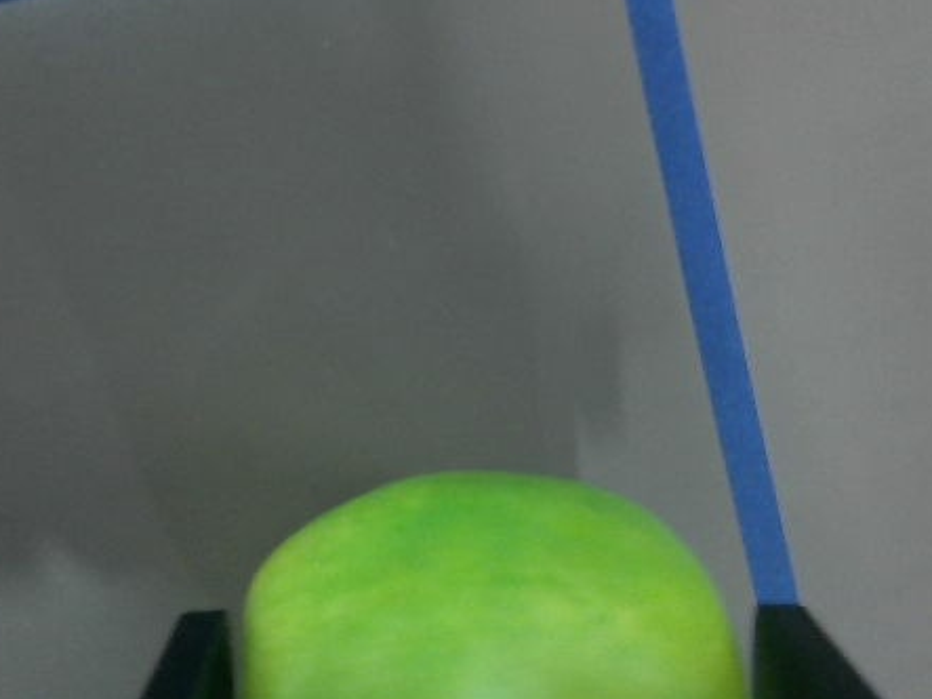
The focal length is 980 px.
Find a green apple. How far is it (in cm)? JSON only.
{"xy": [470, 632], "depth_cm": 12.6}
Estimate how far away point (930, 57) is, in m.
0.213
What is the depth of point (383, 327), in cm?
18.7
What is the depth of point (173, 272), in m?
0.175
